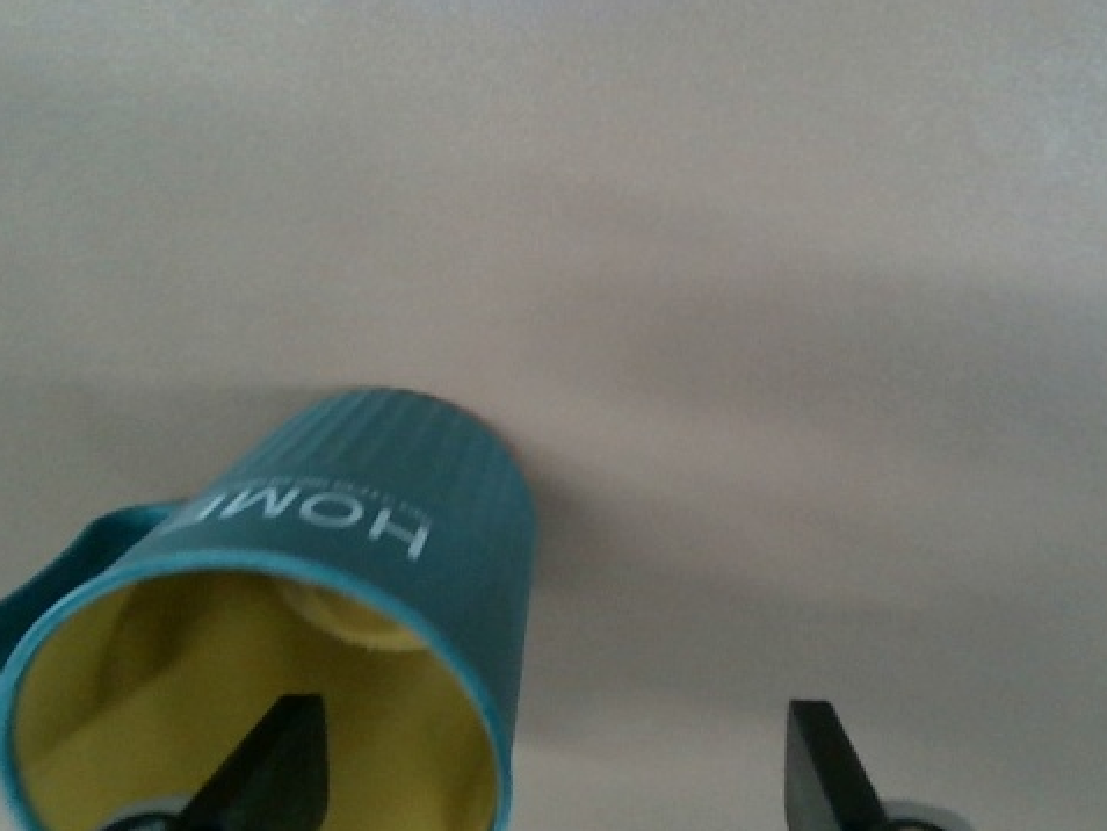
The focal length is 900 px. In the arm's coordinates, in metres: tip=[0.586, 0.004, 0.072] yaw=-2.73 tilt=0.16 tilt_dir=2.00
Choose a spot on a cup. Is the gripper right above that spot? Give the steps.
Cup: at (351, 567)
Where the gripper would land: (577, 549)
Error right in the image ~ -0.031 m
Error up in the image ~ 0.040 m
Image right, in the arm's axes = (cos(yaw), sin(yaw)) = (cos(-2.73), sin(-2.73)) = (-0.916, -0.400)
Image up, in the arm's axes = (-sin(yaw), cos(yaw)) = (0.400, -0.916)
Move = error right * image right + error up * image up = -0.031 * (-0.916, -0.400) + 0.040 * (0.400, -0.916) = (0.044, -0.024) m
Goal = tip + move = (0.586, 0.004) + (0.044, -0.024) = (0.630, -0.020) m
Length of the move = sqrt(0.044**2 + (-0.024)**2) = 0.050 m
Lined up (within 0.02 m)? 0.050 >= 0.02, so no
